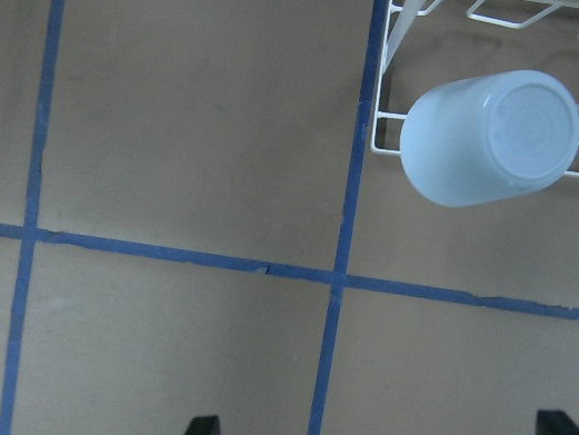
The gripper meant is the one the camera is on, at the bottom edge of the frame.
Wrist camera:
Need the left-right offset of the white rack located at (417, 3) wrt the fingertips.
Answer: Right 2.7 cm.
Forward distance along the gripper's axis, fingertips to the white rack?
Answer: 11.3 cm.
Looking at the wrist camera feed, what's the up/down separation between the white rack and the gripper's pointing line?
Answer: Up 16.1 cm.
